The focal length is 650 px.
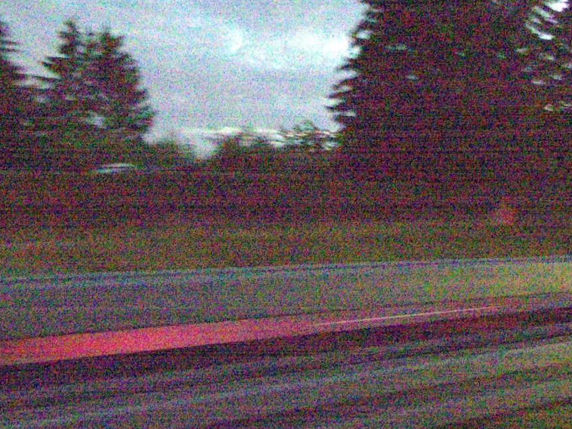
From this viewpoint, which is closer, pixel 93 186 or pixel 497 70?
pixel 93 186

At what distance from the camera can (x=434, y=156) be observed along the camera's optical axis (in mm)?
31826

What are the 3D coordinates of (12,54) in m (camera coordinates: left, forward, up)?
(14.14, 32.45, 7.95)

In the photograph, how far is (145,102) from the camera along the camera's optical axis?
179 feet

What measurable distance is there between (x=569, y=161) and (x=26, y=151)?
31192 mm

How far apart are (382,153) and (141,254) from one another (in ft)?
60.8

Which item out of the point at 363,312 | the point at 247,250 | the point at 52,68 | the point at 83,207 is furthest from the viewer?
the point at 52,68

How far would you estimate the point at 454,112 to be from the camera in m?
31.9

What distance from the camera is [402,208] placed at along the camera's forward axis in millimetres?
30727

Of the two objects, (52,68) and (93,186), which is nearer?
(93,186)

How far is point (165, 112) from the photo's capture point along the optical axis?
5404cm

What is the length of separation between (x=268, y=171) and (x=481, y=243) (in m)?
9.91

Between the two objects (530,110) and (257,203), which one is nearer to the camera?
(257,203)

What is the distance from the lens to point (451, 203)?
32365 mm

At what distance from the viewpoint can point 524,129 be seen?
30.5 m

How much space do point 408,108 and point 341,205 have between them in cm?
689

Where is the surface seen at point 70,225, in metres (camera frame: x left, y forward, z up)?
(7.23, 21.26, -0.33)

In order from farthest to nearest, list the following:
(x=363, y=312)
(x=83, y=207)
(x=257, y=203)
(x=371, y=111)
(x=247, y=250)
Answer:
1. (x=371, y=111)
2. (x=257, y=203)
3. (x=83, y=207)
4. (x=247, y=250)
5. (x=363, y=312)

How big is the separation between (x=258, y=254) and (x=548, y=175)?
24.3m

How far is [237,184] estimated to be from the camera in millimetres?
25212

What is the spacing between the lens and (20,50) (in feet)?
106

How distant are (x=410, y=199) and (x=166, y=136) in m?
18.6

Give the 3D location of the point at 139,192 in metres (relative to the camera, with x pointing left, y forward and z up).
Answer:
(5.18, 22.69, 0.73)
